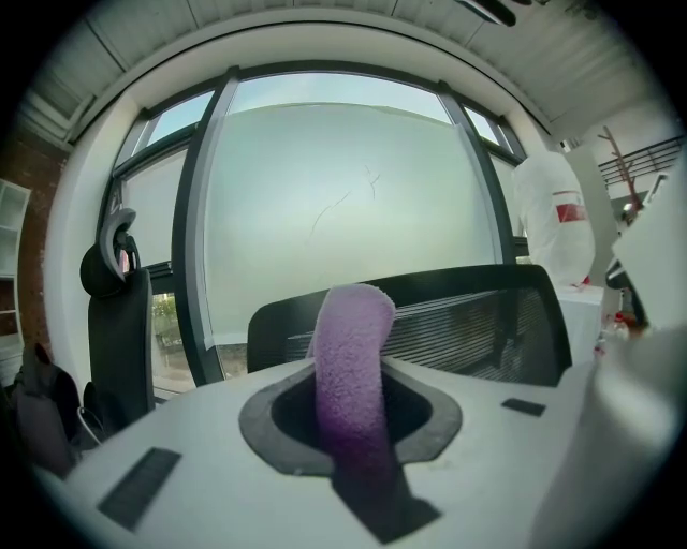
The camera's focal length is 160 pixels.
Can you see whether the cloth at (349,376) or pixel (237,193) is farther from the camera? Pixel (237,193)
Can you see whether pixel (438,195) or pixel (301,233) is farther from the camera? Pixel (438,195)
Say the depth of pixel (282,225). I need it in m. 0.639 m
At what distance from the camera does pixel (349,218) appear? I need it in m. 0.681 m
Between pixel (237,193) and the cloth at (349,376), how far is it? I need it in m. 0.836 m
Is pixel (288,134) at less than 0.3 m from the camera? Answer yes or no. No
